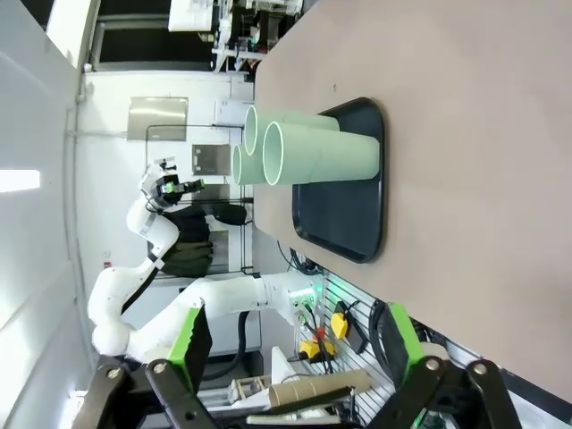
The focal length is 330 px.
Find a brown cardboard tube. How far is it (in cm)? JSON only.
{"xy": [284, 393], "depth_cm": 67.1}
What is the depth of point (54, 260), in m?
3.073
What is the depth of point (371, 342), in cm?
72.7
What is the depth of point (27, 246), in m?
2.406
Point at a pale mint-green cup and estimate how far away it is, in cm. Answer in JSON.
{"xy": [300, 154], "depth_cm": 40.1}
